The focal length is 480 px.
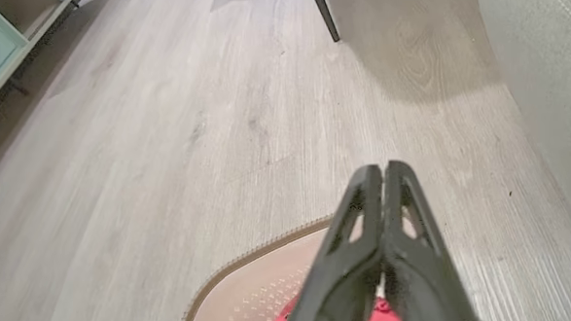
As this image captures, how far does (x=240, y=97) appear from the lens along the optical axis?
117.6cm

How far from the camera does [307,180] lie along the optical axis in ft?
2.789

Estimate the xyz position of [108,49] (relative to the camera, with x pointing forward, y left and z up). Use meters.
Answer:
(2.029, 0.693, 0.450)

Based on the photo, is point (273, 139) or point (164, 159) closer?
point (273, 139)

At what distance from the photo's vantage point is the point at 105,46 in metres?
2.077

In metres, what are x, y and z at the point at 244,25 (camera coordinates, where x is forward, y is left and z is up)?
(1.457, 0.122, 0.406)

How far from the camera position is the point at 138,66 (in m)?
1.700

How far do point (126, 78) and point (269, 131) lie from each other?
868 millimetres

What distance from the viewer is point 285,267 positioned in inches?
23.52

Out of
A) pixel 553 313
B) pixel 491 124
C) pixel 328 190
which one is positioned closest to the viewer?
pixel 553 313

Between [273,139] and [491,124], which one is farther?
[273,139]

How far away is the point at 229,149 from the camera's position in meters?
1.057

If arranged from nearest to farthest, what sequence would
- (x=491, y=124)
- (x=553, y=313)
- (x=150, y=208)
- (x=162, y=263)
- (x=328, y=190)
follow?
(x=553, y=313) < (x=491, y=124) < (x=328, y=190) < (x=162, y=263) < (x=150, y=208)

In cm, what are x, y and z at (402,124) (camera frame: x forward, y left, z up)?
(79.9, -19.7, 5.9)

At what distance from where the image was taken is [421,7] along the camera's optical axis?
0.995 metres

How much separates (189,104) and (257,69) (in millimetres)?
207

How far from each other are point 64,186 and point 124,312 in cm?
59.3

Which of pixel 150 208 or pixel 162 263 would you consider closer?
pixel 162 263

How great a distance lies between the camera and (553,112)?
35.0 cm

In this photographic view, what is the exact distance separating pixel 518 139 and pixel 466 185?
10.1 centimetres

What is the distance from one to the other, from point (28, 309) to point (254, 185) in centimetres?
53.1

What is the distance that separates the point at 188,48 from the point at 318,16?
1.694 ft

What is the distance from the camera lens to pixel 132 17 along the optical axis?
7.139 ft
